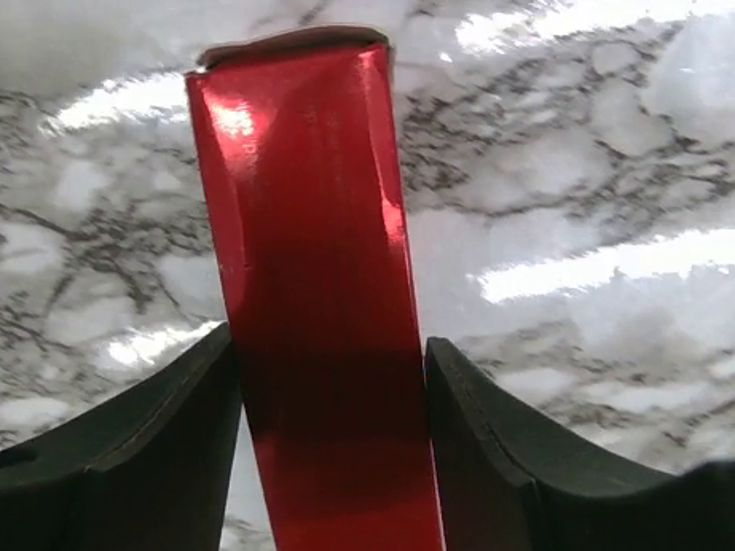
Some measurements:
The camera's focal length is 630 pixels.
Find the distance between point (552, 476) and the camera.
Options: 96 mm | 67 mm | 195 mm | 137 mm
67 mm
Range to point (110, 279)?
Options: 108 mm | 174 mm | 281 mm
174 mm
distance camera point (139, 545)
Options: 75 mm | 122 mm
75 mm
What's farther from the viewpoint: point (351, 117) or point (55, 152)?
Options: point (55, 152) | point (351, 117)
point (55, 152)
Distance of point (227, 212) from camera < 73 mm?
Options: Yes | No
No
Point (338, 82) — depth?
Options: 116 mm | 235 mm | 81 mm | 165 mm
116 mm
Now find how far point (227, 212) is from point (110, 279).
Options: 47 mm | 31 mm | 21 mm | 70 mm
70 mm
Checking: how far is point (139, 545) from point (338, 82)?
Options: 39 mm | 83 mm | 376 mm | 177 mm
83 mm
